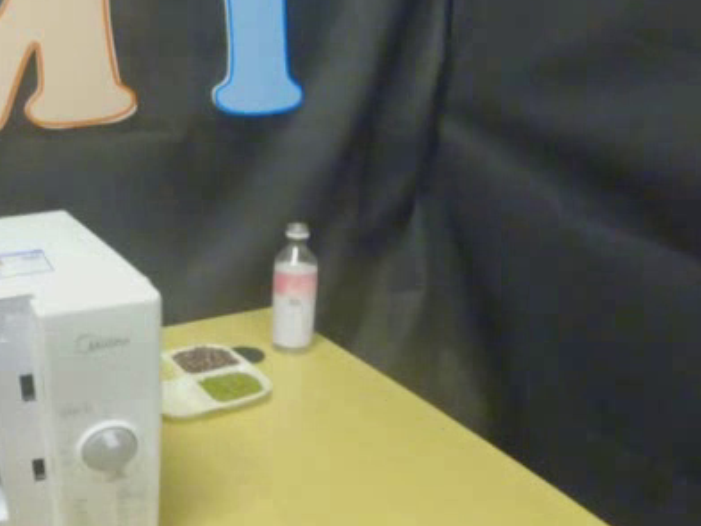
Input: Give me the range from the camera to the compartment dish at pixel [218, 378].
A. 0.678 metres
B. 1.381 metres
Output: A
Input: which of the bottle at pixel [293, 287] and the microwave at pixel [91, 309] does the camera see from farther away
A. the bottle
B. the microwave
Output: A
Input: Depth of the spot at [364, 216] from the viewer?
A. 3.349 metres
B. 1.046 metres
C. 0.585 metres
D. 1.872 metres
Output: B
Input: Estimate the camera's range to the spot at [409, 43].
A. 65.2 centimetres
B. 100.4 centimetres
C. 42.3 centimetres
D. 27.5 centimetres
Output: B
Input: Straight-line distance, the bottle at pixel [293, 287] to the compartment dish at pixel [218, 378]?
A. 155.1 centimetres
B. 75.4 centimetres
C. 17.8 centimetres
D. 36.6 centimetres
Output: C
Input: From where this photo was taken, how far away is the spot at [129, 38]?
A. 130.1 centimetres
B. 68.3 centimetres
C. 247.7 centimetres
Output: B
